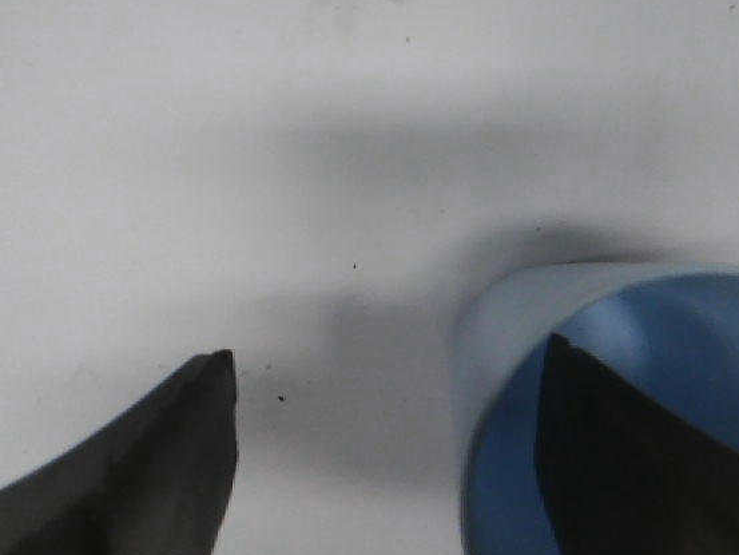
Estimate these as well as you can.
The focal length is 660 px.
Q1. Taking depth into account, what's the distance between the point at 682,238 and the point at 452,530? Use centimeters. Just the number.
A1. 9.7

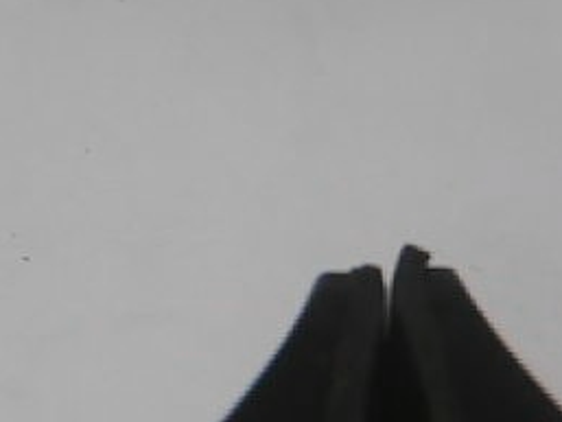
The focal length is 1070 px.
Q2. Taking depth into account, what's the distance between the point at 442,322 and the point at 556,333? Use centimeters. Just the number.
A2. 26.3

